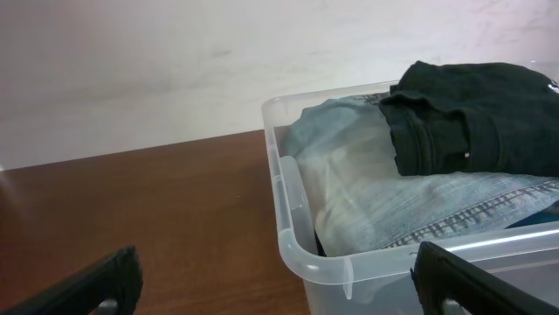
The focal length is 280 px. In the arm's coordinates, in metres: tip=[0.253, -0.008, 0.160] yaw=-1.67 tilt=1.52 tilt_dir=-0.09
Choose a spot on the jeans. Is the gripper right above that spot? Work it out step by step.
Jeans: at (410, 187)
Spot straight below the gripper: below the picture
Gap right in the picture ~ 0.090 m
Gap up in the picture ~ 0.104 m
Picture right, in the arm's axes = (cos(yaw), sin(yaw)) = (cos(-1.67), sin(-1.67)) = (-0.099, -0.995)
Picture up, in the arm's axes = (-sin(yaw), cos(yaw)) = (0.995, -0.099)
Move = gap right * picture right + gap up * picture up = 0.090 * (-0.099, -0.995) + 0.104 * (0.995, -0.099) = (0.095, -0.100) m
New position = tip + move = (0.253, -0.008) + (0.095, -0.100) = (0.348, -0.108) m
Length of the move = sqrt(0.095**2 + (-0.100)**2) = 0.138 m
Lined up (within 0.02 m)? 0.138 >= 0.02, so no
